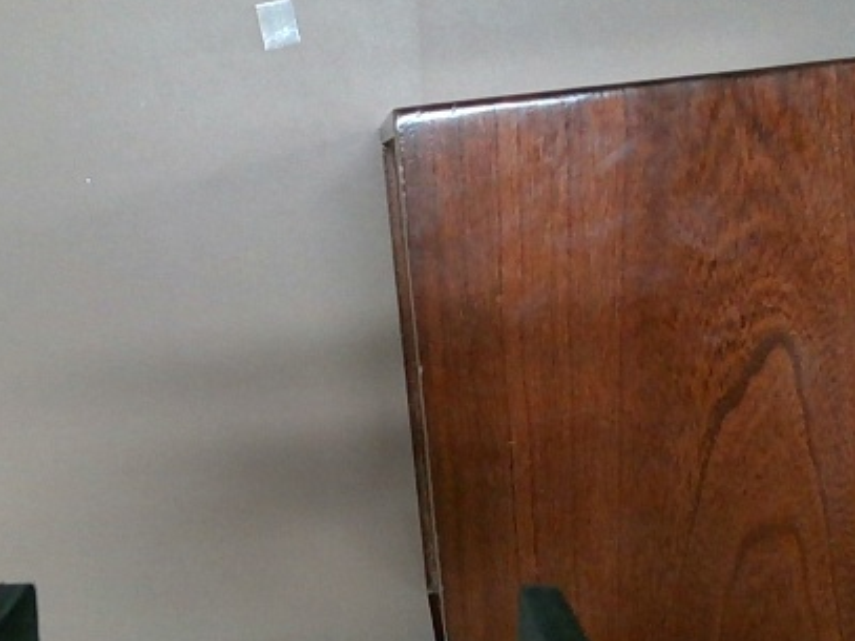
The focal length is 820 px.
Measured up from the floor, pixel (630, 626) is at 20.8 cm.
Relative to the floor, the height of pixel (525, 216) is 20.9 cm.
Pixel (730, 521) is 20.8 cm above the floor.
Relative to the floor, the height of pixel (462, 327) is 20.9 cm.
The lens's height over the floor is 55.7 cm.
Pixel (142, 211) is 0.0 cm above the floor.
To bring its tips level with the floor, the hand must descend 40.6 cm.
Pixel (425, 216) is 20.9 cm above the floor.
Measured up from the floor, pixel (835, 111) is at 20.7 cm.
